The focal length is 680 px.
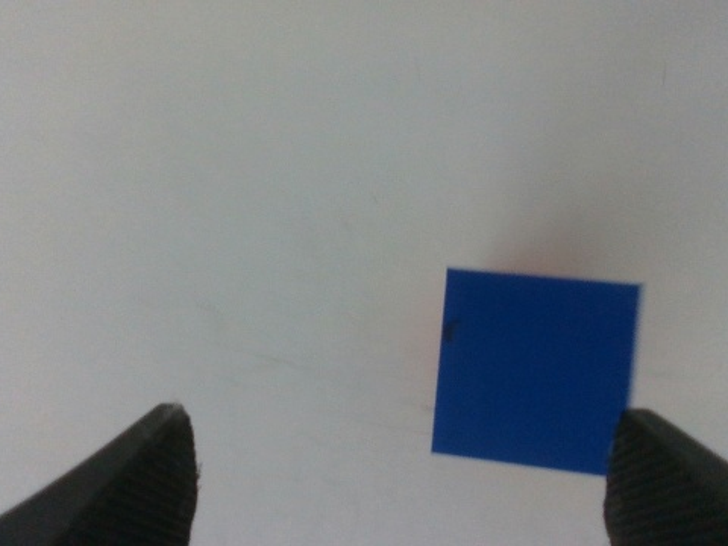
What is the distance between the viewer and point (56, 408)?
1.088ft

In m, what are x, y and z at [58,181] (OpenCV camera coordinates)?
(-0.154, -0.046, 0.345)

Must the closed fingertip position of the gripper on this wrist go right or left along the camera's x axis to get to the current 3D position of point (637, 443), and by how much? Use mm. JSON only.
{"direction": "right", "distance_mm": 36}

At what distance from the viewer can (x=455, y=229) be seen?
1.027 ft

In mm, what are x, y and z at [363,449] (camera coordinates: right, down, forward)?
(0, 80, 308)

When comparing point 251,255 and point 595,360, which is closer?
point 595,360

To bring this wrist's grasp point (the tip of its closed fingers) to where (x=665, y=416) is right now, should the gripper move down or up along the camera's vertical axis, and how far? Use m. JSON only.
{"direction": "down", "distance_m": 0.027}

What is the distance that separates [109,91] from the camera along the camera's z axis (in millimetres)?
345

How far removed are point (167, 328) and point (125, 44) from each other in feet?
0.476

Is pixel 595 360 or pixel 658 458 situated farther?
pixel 595 360

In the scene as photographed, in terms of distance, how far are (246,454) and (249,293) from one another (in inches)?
2.95

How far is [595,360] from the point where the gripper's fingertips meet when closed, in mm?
170

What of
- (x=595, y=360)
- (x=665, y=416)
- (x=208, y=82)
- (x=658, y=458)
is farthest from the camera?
(x=208, y=82)

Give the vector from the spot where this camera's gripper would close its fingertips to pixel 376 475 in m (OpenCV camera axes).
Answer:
(0.000, 0.058, 0.187)

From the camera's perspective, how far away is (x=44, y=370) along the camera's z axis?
334mm

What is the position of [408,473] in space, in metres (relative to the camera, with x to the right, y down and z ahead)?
(0.020, 0.089, 0.302)

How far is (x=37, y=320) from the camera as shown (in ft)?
1.110

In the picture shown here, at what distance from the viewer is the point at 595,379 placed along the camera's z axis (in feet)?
0.866

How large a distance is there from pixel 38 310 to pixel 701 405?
0.309 m

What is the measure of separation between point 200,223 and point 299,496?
13.7cm

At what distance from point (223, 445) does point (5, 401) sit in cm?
11.3

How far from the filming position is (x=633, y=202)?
12.03 inches

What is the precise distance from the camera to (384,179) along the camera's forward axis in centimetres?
32.1

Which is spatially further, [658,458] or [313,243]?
[313,243]

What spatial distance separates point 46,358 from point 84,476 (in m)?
0.274

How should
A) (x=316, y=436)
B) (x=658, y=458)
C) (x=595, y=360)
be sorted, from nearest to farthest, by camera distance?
(x=658, y=458) → (x=595, y=360) → (x=316, y=436)

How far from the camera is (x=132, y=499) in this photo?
9.2cm
